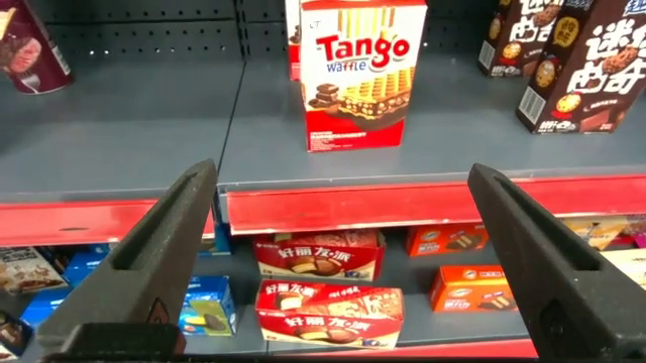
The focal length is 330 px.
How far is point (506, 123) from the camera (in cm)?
36.0
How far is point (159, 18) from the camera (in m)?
0.45
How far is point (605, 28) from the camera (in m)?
0.27
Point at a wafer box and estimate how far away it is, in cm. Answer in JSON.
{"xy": [360, 70], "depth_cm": 27.9}
